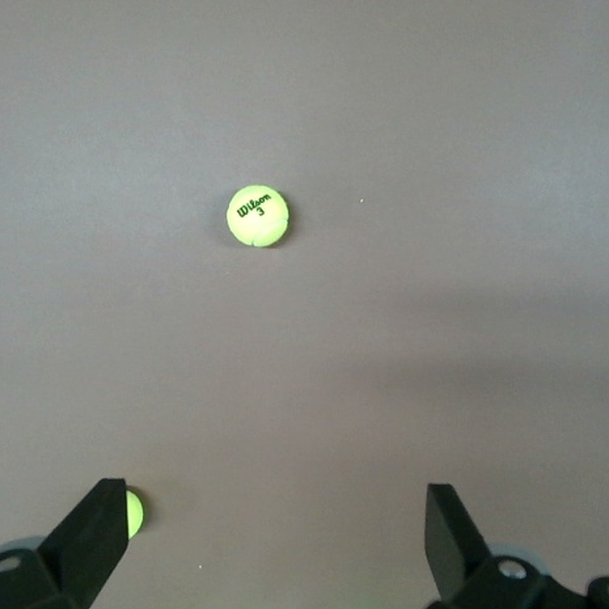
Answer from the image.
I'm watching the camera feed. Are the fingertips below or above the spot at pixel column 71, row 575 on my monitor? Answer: In the image, the fingertips are above the spot at pixel column 71, row 575.
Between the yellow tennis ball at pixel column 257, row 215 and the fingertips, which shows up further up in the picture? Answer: In the picture, the yellow tennis ball at pixel column 257, row 215 appears further up.
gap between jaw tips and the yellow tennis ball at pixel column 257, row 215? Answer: The Euclidean distance from the gripper fingertips to the yellow tennis ball at pixel column 257, row 215 is 42.8 centimetres.
